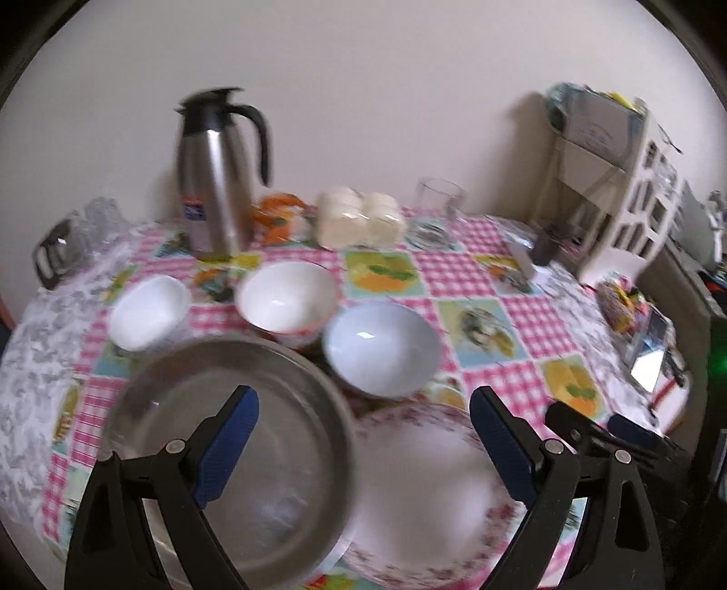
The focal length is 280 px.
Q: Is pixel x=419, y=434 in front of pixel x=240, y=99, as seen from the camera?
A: Yes.
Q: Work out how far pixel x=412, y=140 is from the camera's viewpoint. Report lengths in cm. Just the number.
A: 51.6
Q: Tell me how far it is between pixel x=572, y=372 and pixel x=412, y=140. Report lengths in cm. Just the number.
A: 54.2
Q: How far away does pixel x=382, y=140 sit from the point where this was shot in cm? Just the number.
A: 50.9
